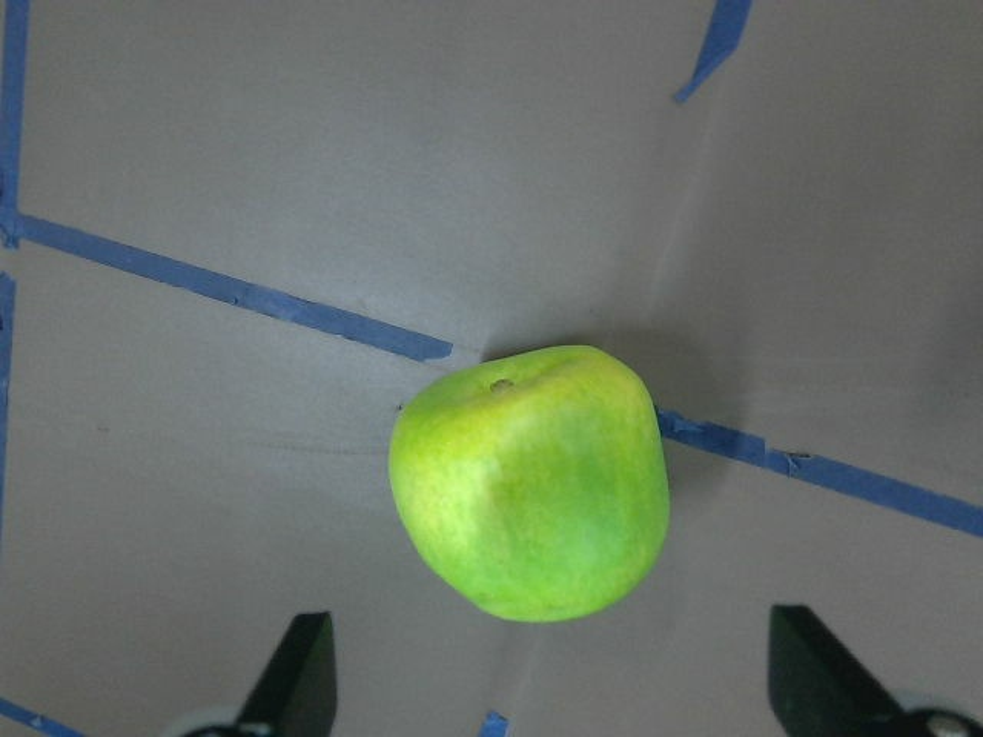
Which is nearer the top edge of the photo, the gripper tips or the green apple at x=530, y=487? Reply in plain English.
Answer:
The green apple at x=530, y=487 is nearer the top of the photo than the gripper tips.
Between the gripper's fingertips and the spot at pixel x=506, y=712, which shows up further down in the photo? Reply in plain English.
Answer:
The spot at pixel x=506, y=712 is further down in the photo.
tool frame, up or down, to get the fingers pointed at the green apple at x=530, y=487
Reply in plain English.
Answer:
For pointing at the green apple at x=530, y=487, the required vertical shift in gripper coordinates is up.
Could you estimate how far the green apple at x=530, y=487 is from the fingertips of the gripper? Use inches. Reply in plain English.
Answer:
The green apple at x=530, y=487 is located 1.4 inches from the end effector's fingertips.
